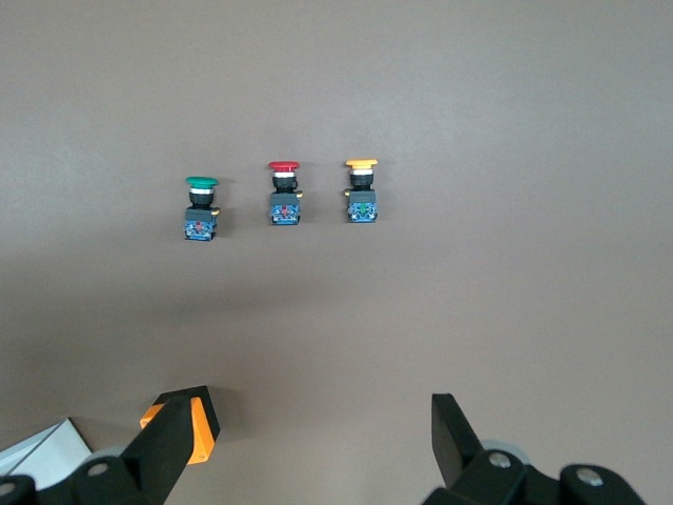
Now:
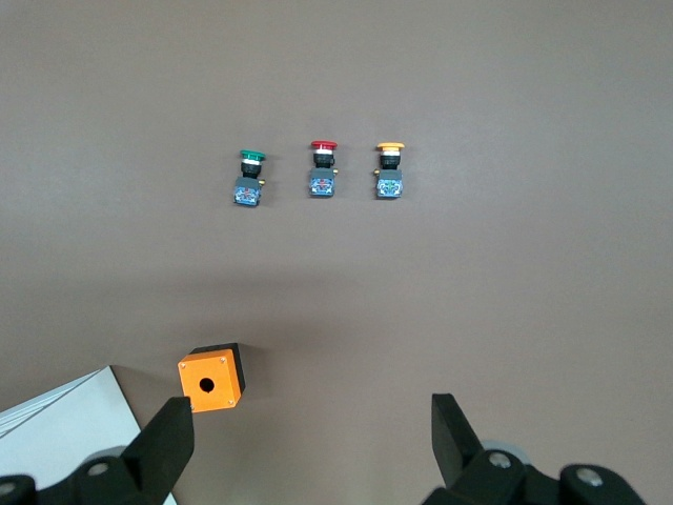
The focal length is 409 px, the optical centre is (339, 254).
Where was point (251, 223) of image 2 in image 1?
[209, 257]
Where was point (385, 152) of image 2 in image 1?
[355, 170]
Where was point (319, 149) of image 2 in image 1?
[278, 172]
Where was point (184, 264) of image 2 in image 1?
[138, 306]
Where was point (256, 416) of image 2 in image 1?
[234, 457]
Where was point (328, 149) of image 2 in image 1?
[289, 172]
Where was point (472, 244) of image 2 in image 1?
[459, 266]
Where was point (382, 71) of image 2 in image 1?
[346, 71]
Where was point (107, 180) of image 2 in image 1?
[37, 218]
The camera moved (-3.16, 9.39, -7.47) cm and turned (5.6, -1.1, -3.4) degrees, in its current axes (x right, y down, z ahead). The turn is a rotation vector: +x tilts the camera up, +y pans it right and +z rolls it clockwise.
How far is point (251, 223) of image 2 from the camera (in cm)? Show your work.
Same point in image 1: (209, 257)
Lens distortion: small
With the camera's turn undone = (209, 257) rotated by (-5.6, 1.1, 3.4) degrees = (216, 289)
Disparity in y = 289 - 223 = 66 px
Pixels from centre = 289 - 254 = 35 px
Depth = (focal length × move down - pixels from centre × move ahead) / disparity = (409 × 9.39 - 35 × (-7.47)) / 66 = (3840.51 - (-261.45)) / 66 = 4101.96 / 66 = 62.2 cm
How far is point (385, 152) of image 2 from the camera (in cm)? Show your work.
Same point in image 1: (355, 170)
Lens distortion: small
With the camera's turn undone = (355, 170) rotated by (-5.6, 1.1, 3.4) degrees = (366, 212)
Disparity in y = 212 - 152 = 60 px
Pixels from centre = 212 - 254 = -42 px
Depth = (focal length × move down - pixels from centre × move ahead) / disparity = (409 × 9.39 - (-42) × (-7.47)) / 60 = (3840.51 - 313.74) / 60 = 3526.77 / 60 = 58.8 cm
